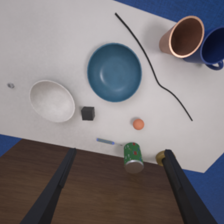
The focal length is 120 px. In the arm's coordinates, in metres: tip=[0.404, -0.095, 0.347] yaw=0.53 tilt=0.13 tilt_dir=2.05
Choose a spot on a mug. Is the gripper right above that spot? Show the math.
Mug: pixel (214, 47)
Going straight down, the gripper lands at: (120, 82)
Error right in the image ≈ 0.244 m
Error up in the image ≈ 0.097 m
Image right, in the arm's axes = (cos(yaw), sin(yaw)) = (cos(0.53), sin(0.53)) = (0.863, 0.506)
Image up, in the arm's axes = (-sin(yaw), cos(yaw)) = (-0.506, 0.863)
Move = error right × image right + error up × image up = 0.244 × (0.863, 0.506) + 0.097 × (-0.506, 0.863) = (0.161, 0.207) m
Target = tip + move = (0.404, -0.095) + (0.161, 0.207) = (0.565, 0.112) m
Length of the move = √(0.161² + 0.207²) = 0.262 m
Lined up (within 0.02 m)? 0.262 ≥ 0.02, so no
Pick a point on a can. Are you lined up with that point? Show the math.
Can: pixel (132, 158)
Going straight down, the gripper lands at: (120, 82)
Error right in the image ≈ 0.050 m
Error up in the image ≈ -0.249 m
Image right, in the arm's axes = (cos(yaw), sin(yaw)) = (cos(0.53), sin(0.53)) = (0.863, 0.506)
Image up, in the arm's axes = (-sin(yaw), cos(yaw)) = (-0.506, 0.863)
Move = error right × image right + error up × image up = 0.050 × (0.863, 0.506) + (-0.249) × (-0.506, 0.863) = (0.169, -0.190) m
Target = tip + move = (0.404, -0.095) + (0.169, -0.190) = (0.573, -0.285) m
Length of the move = √(0.169² + (-0.190)²) = 0.254 m
Lined up (within 0.02 m)? 0.254 ≥ 0.02, so no
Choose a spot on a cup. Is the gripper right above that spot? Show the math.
Cup: pixel (183, 37)
Going straight down, the gripper lands at: (120, 82)
Error right in the image ≈ 0.154 m
Error up in the image ≈ 0.117 m
Image right, in the arm's axes = (cos(yaw), sin(yaw)) = (cos(0.53), sin(0.53)) = (0.863, 0.506)
Image up, in the arm's axes = (-sin(yaw), cos(yaw)) = (-0.506, 0.863)
Move = error right × image right + error up × image up = 0.154 × (0.863, 0.506) + 0.117 × (-0.506, 0.863) = (0.074, 0.179) m
Target = tip + move = (0.404, -0.095) + (0.074, 0.179) = (0.478, 0.084) m
Length of the move = √(0.074² + 0.179²) = 0.194 m
Lined up (within 0.02 m)? 0.194 ≥ 0.02, so no
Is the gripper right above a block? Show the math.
Block: pixel (88, 113)
Going straight down, the gripper lands at: (120, 82)
Error right in the image ≈ -0.110 m
Error up in the image ≈ -0.098 m
Image right, in the arm's axes = (cos(yaw), sin(yaw)) = (cos(0.53), sin(0.53)) = (0.863, 0.506)
Image up, in the arm's axes = (-sin(yaw), cos(yaw)) = (-0.506, 0.863)
Move = error right × image right + error up × image up = -0.110 × (0.863, 0.506) + (-0.098) × (-0.506, 0.863) = (-0.045, -0.140) m
Target = tip + move = (0.404, -0.095) + (-0.045, -0.140) = (0.359, -0.235) m
Length of the move = √((-0.045)² + (-0.140)²) = 0.147 m
Lined up (within 0.02 m)? 0.147 ≥ 0.02, so no
